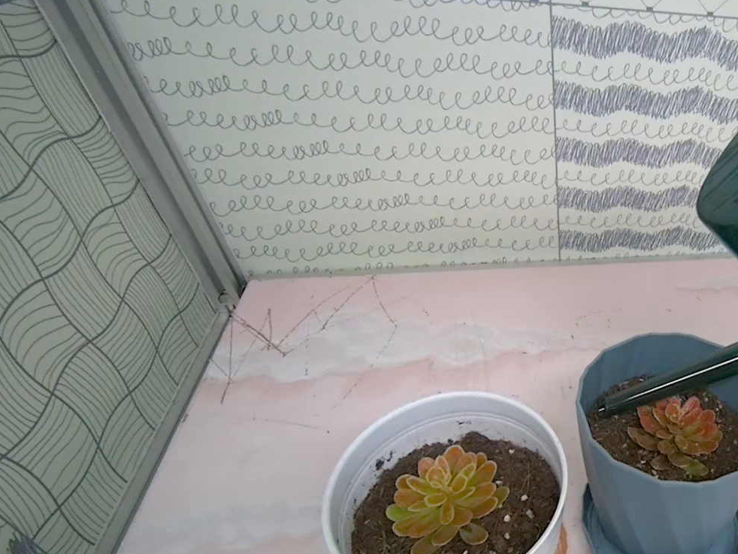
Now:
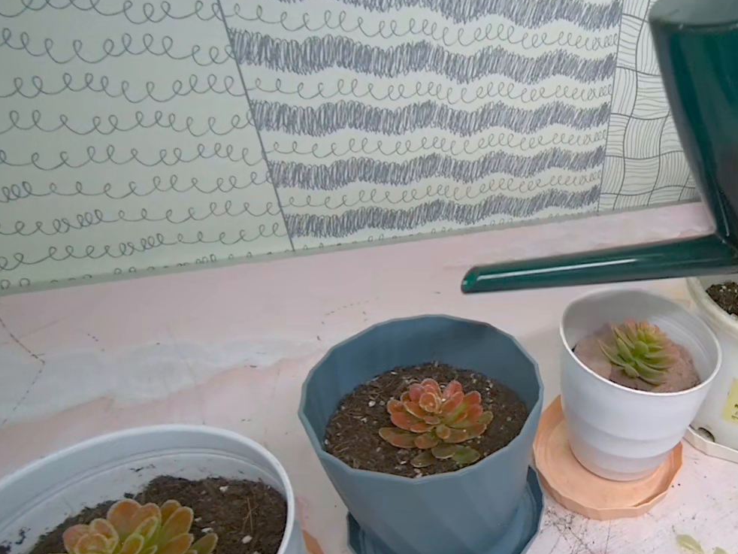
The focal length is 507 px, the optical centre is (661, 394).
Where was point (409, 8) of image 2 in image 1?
[692, 59]
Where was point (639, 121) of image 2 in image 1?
out of view
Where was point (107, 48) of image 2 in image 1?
[475, 98]
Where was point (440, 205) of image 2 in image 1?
[679, 231]
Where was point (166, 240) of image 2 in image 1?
[478, 243]
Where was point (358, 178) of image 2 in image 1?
[619, 204]
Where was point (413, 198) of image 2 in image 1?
[659, 224]
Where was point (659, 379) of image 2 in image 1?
out of view
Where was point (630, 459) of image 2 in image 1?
out of view
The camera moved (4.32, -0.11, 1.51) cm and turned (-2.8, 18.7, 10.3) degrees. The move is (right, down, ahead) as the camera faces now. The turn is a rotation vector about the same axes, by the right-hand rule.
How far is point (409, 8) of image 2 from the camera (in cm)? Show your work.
Same point in image 1: (692, 59)
Lens distortion: small, but non-square pixels can throw off triangulation
Depth by eye ≈ 51.9 cm
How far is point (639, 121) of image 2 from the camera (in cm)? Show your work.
Same point in image 1: out of view, so can't triangulate
Depth by eye ≈ 75.5 cm
